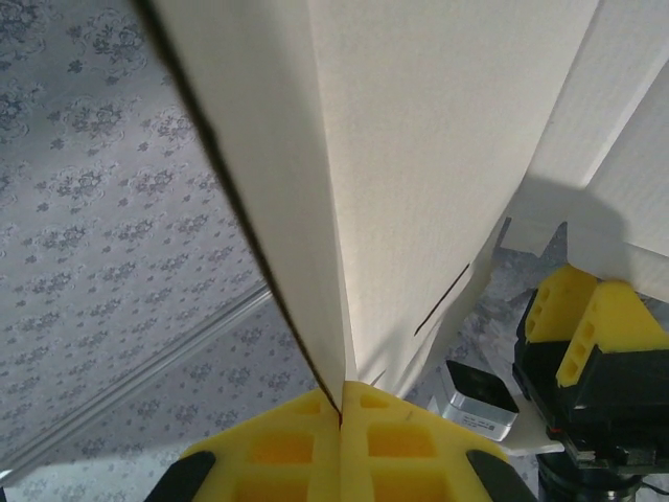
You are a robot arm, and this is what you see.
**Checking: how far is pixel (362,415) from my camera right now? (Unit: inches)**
3.0 inches

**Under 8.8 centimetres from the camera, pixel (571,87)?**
no

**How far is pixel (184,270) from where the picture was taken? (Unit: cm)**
70.7 centimetres

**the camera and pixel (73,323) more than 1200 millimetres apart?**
no

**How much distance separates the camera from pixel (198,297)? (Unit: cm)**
80.0 centimetres

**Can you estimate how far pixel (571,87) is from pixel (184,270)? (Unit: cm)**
65.9 centimetres

